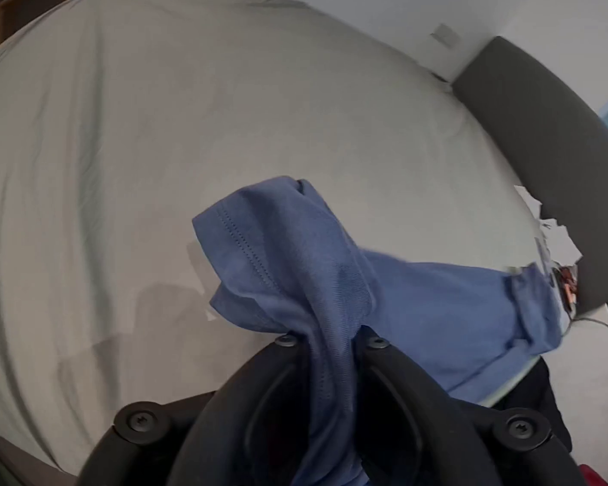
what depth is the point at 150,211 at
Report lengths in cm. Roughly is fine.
18 centimeters
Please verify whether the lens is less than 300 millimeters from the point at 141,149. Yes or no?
yes
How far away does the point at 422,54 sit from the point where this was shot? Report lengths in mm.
1006 millimeters
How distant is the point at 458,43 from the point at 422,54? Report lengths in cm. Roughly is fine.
26 centimeters
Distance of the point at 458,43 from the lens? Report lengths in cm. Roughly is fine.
89 centimeters
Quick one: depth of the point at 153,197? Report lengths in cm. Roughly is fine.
19 centimeters
